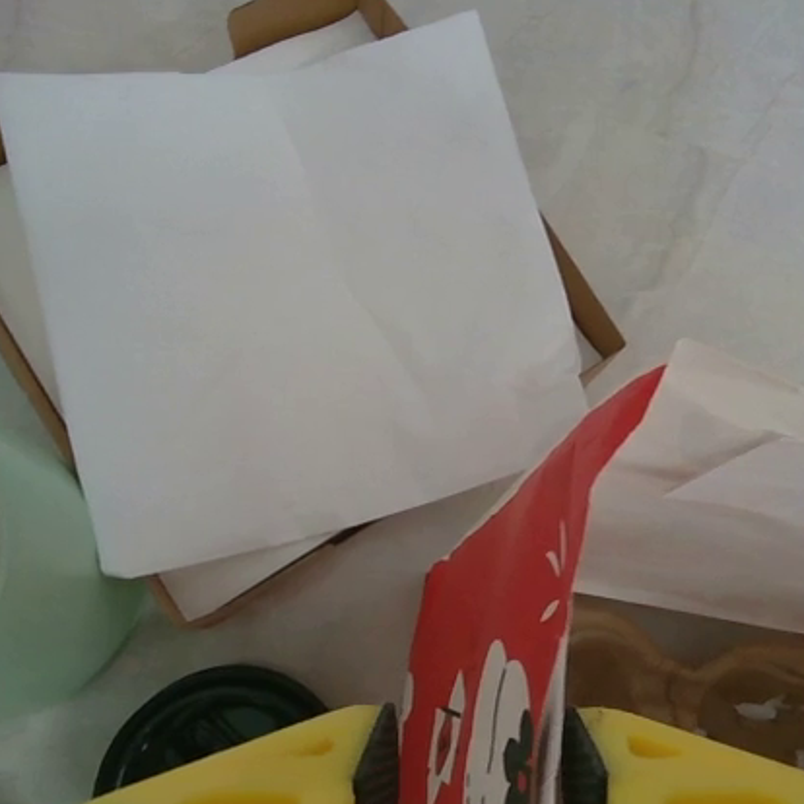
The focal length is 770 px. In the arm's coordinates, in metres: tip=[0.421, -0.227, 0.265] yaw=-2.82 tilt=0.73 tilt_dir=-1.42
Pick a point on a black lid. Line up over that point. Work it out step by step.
Black lid: at (222, 707)
Spot straight below the gripper: (391, 685)
Gap right in the picture ≈ -0.066 m
Gap up in the picture ≈ -0.008 m
Picture right, in the arm's axes = (cos(yaw), sin(yaw)) = (cos(-2.82), sin(-2.82)) = (-0.949, -0.316)
Picture up, in the arm's axes = (-sin(yaw), cos(yaw)) = (0.316, -0.949)
Move = gap right · picture right + gap up · picture up = -0.066 · (-0.949, -0.316) + (-0.008) · (0.316, -0.949) = (0.060, 0.028) m
Target = tip + move = (0.421, -0.227) + (0.060, 0.028) = (0.481, -0.199) m
Length of the move = √(0.060² + 0.028²) = 0.066 m
Lined up before the move (within 0.02 m)? 0.066 ≥ 0.02, so no
